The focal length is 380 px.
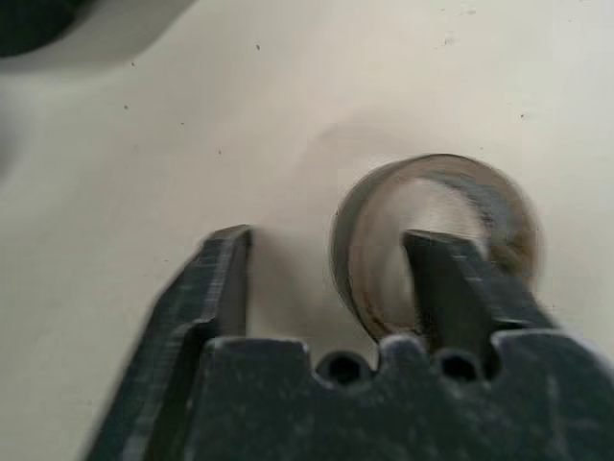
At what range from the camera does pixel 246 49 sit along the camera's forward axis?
0.396 ft

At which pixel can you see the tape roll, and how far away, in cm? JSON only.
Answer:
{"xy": [514, 215], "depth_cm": 10.7}

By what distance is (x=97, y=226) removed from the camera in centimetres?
10.4

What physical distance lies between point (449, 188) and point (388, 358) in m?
0.07

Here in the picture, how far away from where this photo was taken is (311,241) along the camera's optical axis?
4.38 inches

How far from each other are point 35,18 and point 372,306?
0.409 ft

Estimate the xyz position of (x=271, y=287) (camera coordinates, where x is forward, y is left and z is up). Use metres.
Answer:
(0.107, 0.009, -0.017)

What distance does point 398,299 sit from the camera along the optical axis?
0.11 m

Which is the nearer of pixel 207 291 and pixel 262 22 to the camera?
pixel 207 291

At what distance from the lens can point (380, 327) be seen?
10.0cm

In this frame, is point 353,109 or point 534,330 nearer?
point 534,330

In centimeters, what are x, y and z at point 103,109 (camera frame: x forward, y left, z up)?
(11.0, 5.9, 3.5)

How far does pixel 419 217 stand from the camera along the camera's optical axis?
0.387ft

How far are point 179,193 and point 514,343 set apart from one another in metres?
0.09

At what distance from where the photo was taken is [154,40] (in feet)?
0.38

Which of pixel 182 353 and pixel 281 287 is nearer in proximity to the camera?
pixel 182 353

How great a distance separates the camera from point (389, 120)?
0.12 meters
